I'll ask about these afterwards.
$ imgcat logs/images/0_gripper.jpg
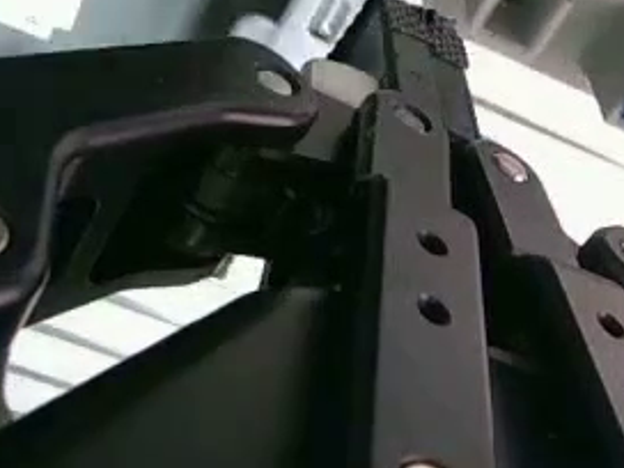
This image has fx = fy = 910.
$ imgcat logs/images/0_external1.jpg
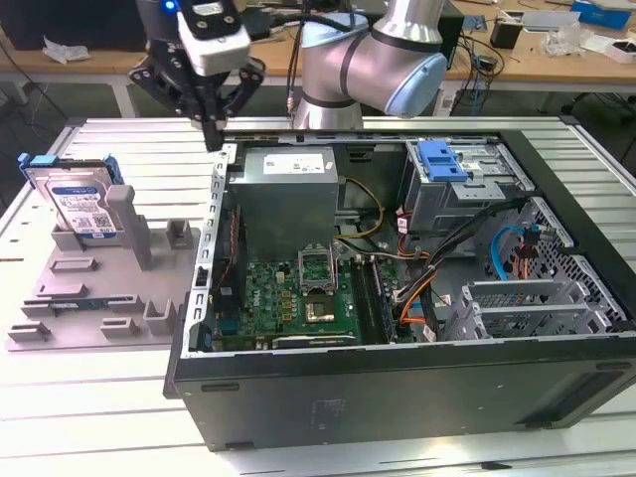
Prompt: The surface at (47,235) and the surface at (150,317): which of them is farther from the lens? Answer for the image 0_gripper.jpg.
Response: surface at (150,317)

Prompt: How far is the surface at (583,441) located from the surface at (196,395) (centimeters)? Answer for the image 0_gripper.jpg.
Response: 3.7

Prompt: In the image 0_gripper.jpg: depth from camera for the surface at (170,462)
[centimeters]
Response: 7.1

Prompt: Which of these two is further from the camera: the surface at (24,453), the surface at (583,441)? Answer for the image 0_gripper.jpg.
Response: surface at (583,441)

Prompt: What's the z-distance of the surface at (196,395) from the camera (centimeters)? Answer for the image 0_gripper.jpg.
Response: 7.8

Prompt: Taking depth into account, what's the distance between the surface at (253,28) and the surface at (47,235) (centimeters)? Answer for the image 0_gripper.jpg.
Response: 13.0

